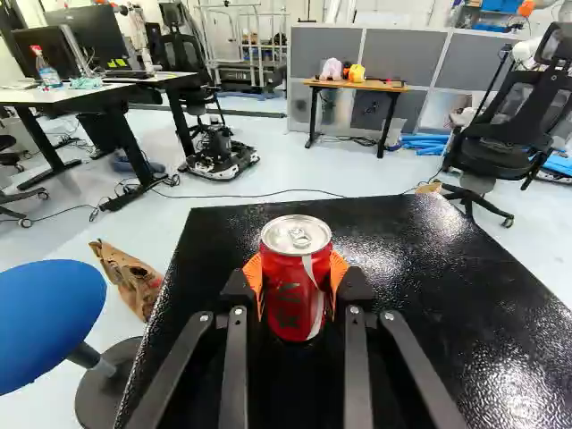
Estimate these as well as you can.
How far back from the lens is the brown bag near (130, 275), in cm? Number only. 85
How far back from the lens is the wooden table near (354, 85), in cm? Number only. 210
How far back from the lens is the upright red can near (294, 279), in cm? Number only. 16
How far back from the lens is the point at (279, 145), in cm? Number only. 269
